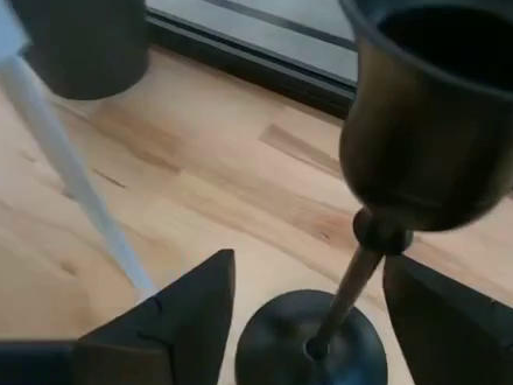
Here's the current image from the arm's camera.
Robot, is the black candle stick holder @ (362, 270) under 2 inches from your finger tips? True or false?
True.
